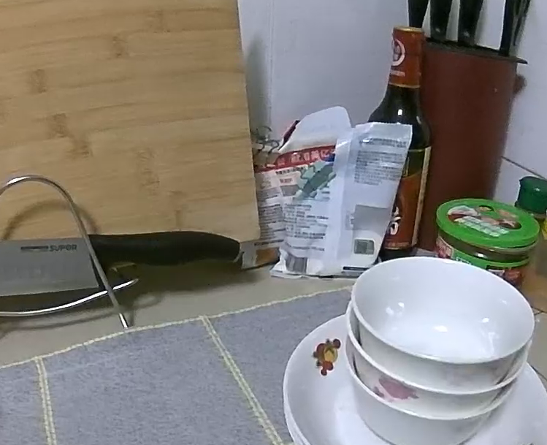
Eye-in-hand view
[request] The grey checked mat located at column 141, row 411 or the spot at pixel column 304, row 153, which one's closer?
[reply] the grey checked mat located at column 141, row 411
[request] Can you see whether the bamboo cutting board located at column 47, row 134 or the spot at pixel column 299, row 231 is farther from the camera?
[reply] the spot at pixel column 299, row 231
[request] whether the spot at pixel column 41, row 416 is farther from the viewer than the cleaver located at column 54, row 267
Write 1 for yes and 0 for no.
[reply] 0
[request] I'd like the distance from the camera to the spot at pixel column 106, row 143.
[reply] 43 cm
